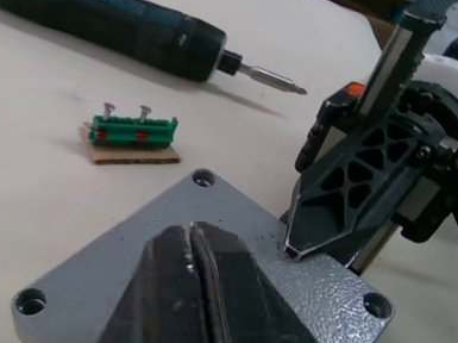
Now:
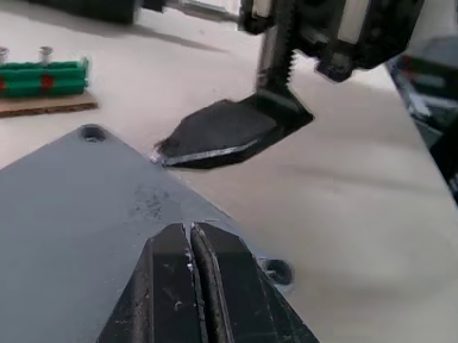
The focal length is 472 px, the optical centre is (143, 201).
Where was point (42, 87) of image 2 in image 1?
[136, 141]
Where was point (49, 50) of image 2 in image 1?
[148, 110]
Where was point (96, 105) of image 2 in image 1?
[179, 160]
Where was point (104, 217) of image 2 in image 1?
hidden
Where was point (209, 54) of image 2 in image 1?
[271, 118]
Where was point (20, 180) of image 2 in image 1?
hidden
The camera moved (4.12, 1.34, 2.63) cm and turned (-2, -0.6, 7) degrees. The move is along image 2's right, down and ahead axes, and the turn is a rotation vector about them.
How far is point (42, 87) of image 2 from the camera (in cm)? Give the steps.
In image 1: (136, 141)
Lens distortion: small
Without the rotation = (136, 141) rotated by (2, 0.6, -7) degrees = (133, 125)
Shift in x = 133 − 42 = 91 px
Pixels from centre = 133 − 143 = -10 px
Depth = (focal length × move right − pixels from centre × move ahead) ÷ shift = (472 × 4.12 − (-10) × 2.63) ÷ 91 = (1944.64 − (-26.3)) ÷ 91 = 1970.94 ÷ 91 = 21.7 cm
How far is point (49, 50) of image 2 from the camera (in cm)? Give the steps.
In image 1: (148, 110)
Lens distortion: small
Without the rotation = (148, 110) rotated by (2, 0.6, -7) degrees = (141, 93)
Shift in x = 141 − 49 = 92 px
Pixels from centre = 141 − 143 = -2 px
Depth = (focal length × move right − pixels from centre × move ahead) ÷ shift = (472 × 4.12 − (-2) × 2.63) ÷ 92 = (1944.64 − (-5.26)) ÷ 92 = 1949.9 ÷ 92 = 21.2 cm
